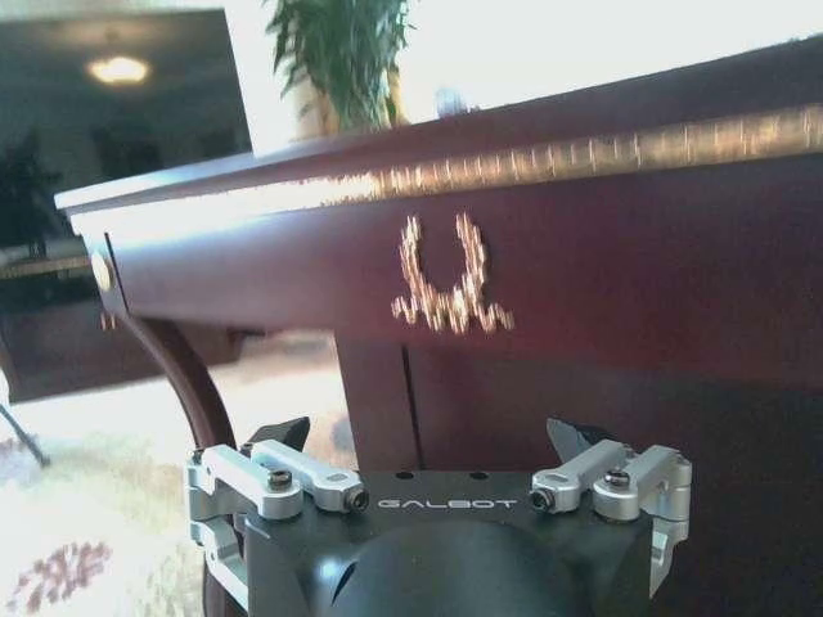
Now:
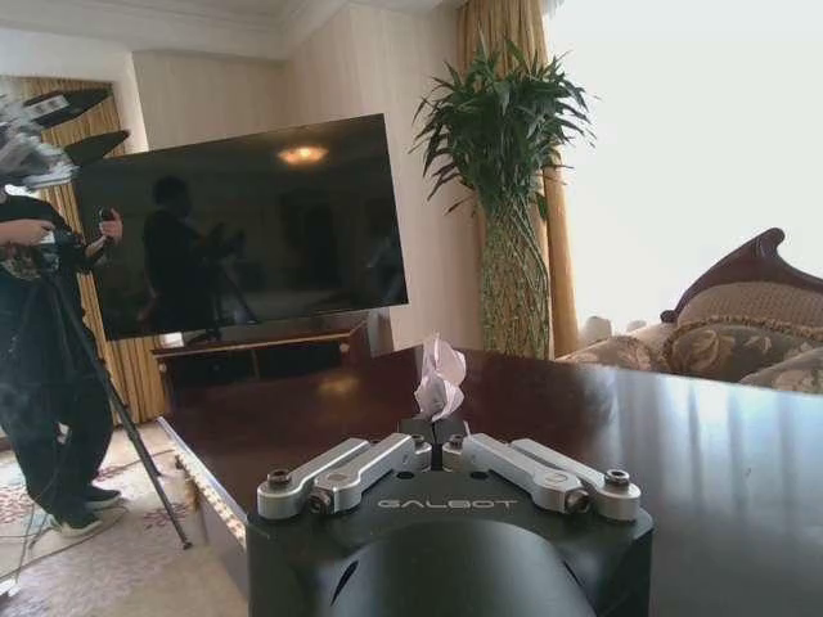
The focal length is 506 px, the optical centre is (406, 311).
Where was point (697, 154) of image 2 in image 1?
[520, 67]
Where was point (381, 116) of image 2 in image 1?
[220, 11]
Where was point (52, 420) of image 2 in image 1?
out of view
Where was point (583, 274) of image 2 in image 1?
hidden
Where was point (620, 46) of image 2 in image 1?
out of view
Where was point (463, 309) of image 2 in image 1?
hidden
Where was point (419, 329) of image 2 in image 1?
hidden
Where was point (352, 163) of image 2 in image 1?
[194, 61]
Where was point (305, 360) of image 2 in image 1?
hidden
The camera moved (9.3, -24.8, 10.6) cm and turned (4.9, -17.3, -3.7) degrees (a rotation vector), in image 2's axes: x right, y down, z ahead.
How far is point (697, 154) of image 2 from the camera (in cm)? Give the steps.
Same point in image 1: (520, 67)
Lens distortion: small
Corrected for the turn = (520, 67) rotated by (-4.9, 17.3, 3.7) degrees = (706, 105)
Shift in y = 105 − 154 = -49 px
Pixels from centre = 105 − 311 = -206 px
Depth = (focal length × move down − pixels from centre × move ahead) / shift = (506 × (-24.8) − (-206) × 10.6) / (-49) = (-12548.8 − (-2183.6)) / (-49) = -10365.2 / (-49) = 211.5 cm
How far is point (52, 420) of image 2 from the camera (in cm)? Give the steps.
Same point in image 1: out of view, so can't triangulate
Depth ≈ 192.2 cm
